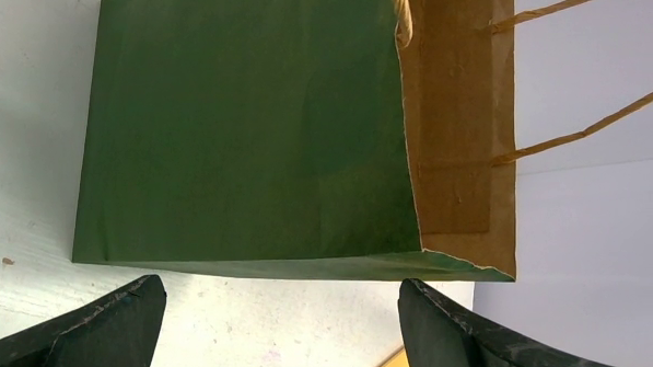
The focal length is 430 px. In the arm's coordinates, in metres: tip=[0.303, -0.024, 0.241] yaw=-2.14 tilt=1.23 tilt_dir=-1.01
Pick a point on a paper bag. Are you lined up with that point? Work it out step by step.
Paper bag: pixel (249, 125)
Spot straight below the gripper: (36, 290)
Offset right in the image ≈ 0.012 m
Offset up in the image ≈ 0.070 m
Image right, in the arm's axes = (cos(yaw), sin(yaw)) = (cos(-2.14), sin(-2.14)) = (-0.539, -0.842)
Image up, in the arm's axes = (-sin(yaw), cos(yaw)) = (0.842, -0.539)
Move = offset right × image right + offset up × image up = 0.012 × (-0.539, -0.842) + 0.070 × (0.842, -0.539) = (0.052, -0.048) m
Goal = tip + move = (0.303, -0.024) + (0.052, -0.048) = (0.355, -0.072) m
Distance to move = √(0.052² + (-0.048)²) = 0.071 m
Lined up (within 0.02 m)? 0.071 ≥ 0.02, so no
